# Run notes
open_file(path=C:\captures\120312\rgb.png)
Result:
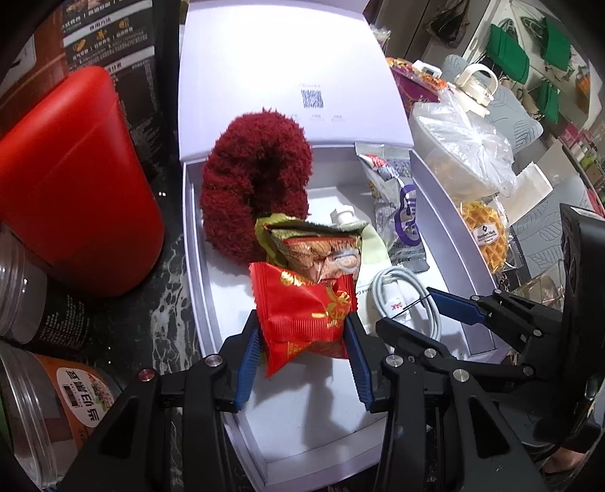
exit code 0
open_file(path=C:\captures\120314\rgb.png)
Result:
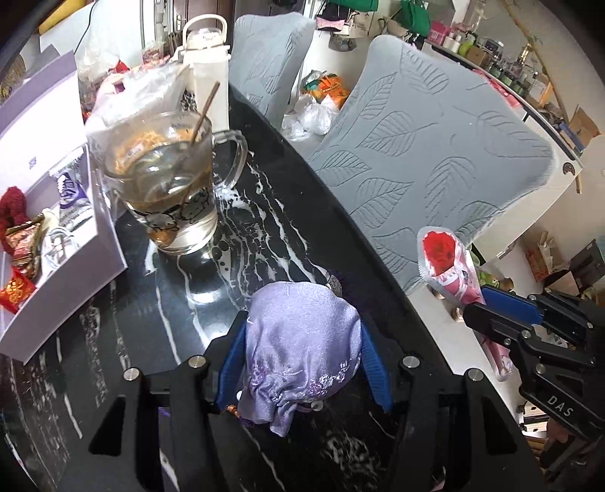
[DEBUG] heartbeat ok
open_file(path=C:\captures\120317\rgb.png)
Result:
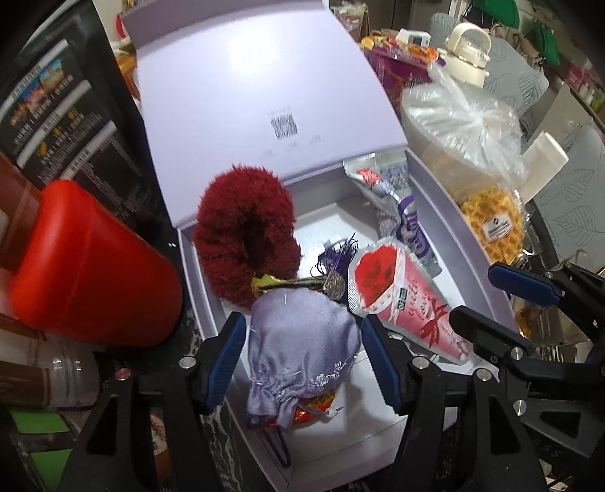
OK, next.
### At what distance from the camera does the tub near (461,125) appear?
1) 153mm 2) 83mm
1) 153mm

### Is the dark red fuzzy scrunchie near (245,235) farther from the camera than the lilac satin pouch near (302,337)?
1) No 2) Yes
2) Yes

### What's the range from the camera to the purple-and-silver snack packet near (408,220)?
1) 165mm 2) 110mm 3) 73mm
1) 165mm

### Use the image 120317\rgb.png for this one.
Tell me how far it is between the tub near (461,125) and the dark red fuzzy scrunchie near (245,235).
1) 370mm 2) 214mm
2) 214mm

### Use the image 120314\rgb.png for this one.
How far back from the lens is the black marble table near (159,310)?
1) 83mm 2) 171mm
2) 171mm

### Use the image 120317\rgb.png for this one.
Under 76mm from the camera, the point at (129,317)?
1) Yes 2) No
2) No

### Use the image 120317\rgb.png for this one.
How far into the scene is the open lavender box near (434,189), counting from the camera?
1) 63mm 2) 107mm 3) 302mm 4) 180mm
4) 180mm

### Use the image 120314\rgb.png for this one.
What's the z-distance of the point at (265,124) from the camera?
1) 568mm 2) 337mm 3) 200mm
2) 337mm

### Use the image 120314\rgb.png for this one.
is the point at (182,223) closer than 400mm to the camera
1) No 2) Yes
2) Yes

